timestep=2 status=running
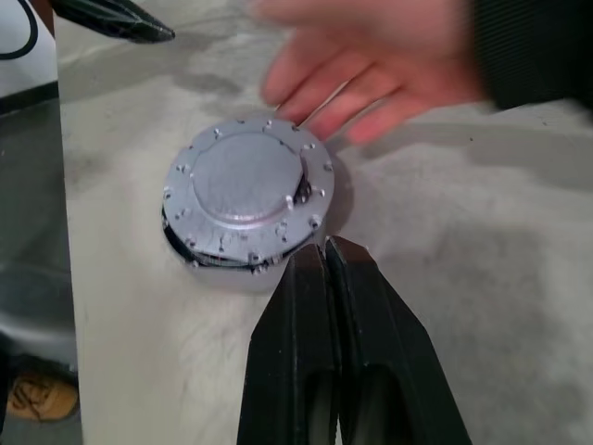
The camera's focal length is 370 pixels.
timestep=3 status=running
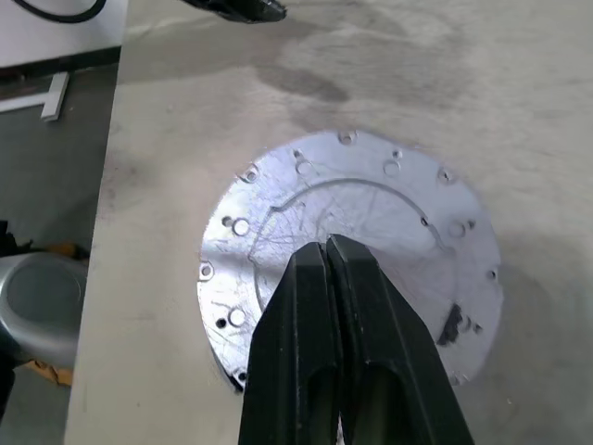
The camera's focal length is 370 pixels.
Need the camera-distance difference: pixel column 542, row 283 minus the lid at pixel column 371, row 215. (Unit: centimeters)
Roughly 4.1 centimeters farther from the camera.
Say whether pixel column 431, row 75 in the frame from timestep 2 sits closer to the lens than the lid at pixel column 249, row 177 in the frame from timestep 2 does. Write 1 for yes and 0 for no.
1
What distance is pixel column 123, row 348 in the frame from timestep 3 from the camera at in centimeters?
Around 16.2 centimeters.
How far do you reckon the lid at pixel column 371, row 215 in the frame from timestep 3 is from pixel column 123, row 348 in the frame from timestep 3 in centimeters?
12.4 centimeters or so.
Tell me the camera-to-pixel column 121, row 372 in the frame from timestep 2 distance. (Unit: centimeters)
About 19.2 centimeters.
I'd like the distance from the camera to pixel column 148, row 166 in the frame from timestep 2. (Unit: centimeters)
Roughly 27.4 centimeters from the viewpoint.
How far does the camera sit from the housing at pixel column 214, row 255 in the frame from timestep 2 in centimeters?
It's about 18.3 centimeters away.
